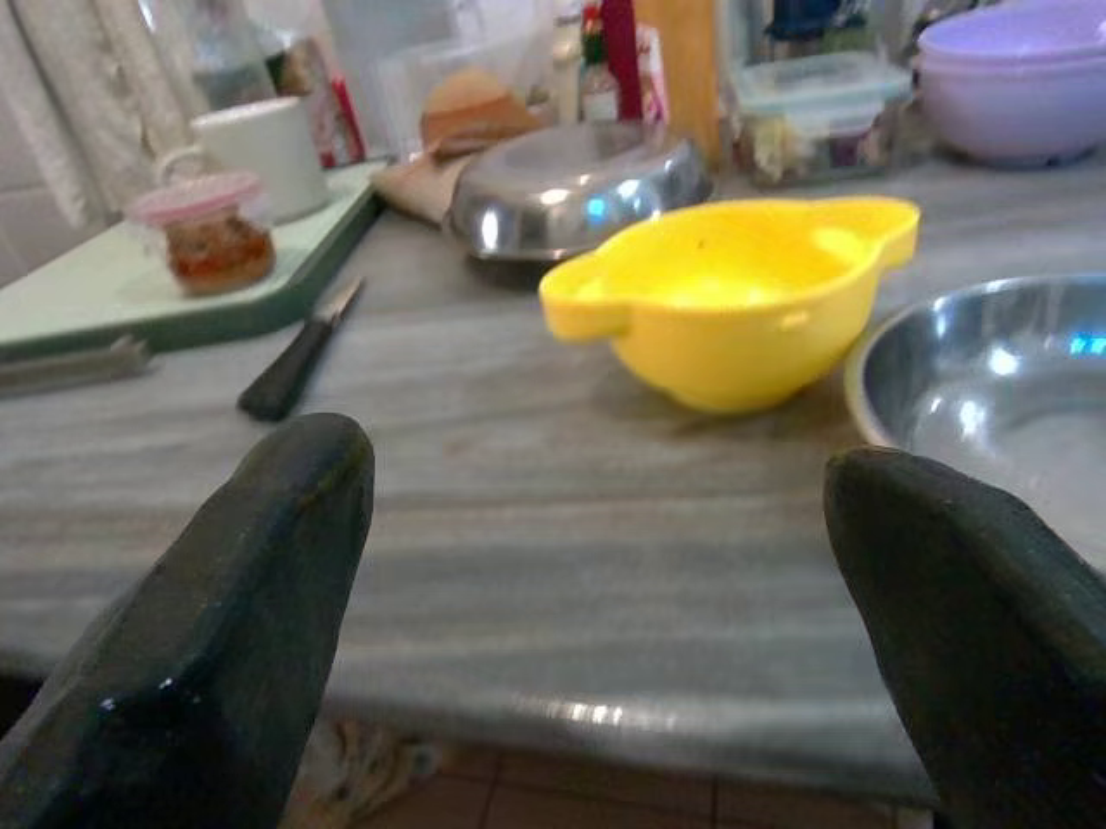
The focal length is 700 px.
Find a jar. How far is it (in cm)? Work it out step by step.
Location: (209, 220)
Edge pixels: (190, 181), (218, 293)
Size in pixels = √((218 - 190)² + (293 - 181)²) = 115 px
Physical size ≈ 7.4 cm
Depth = focal length · physical size / size in pixels = 700 · 7.4 / 115 = 45.0 cm
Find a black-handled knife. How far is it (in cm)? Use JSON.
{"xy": [279, 387], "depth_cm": 33.0}
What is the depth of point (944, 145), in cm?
49.2
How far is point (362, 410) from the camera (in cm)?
32.2
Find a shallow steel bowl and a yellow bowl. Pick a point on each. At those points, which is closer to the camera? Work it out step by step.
Shallow steel bowl: at (546, 194), depth ≈ 38.6 cm
Yellow bowl: at (738, 327), depth ≈ 22.3 cm
Compare the depths: 22.3 < 38.6
Closer to the camera: yellow bowl
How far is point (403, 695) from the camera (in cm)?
18.9
